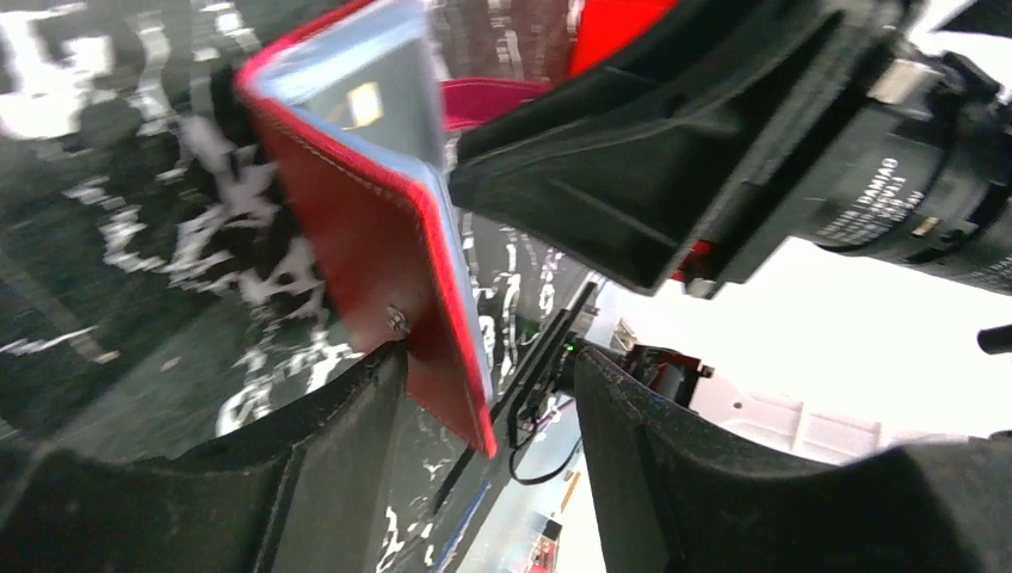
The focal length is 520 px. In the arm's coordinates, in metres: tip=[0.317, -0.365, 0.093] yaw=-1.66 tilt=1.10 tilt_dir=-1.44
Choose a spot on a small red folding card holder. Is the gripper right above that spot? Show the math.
Small red folding card holder: at (370, 211)
Spot straight below the gripper: (367, 306)
Gap right in the picture ≈ -0.012 m
Gap up in the picture ≈ 0.047 m
Picture right, in the arm's axes = (cos(yaw), sin(yaw)) = (cos(-1.66), sin(-1.66)) = (-0.089, -0.996)
Picture up, in the arm's axes = (-sin(yaw), cos(yaw)) = (0.996, -0.089)
Move = gap right × picture right + gap up × picture up = -0.012 × (-0.089, -0.996) + 0.047 × (0.996, -0.089) = (0.048, 0.008) m
New position = tip + move = (0.317, -0.365) + (0.048, 0.008) = (0.365, -0.357) m
Distance to move = √(0.048² + 0.008²) = 0.049 m
Lined up (within 0.02 m)? 0.049 ≥ 0.02, so no
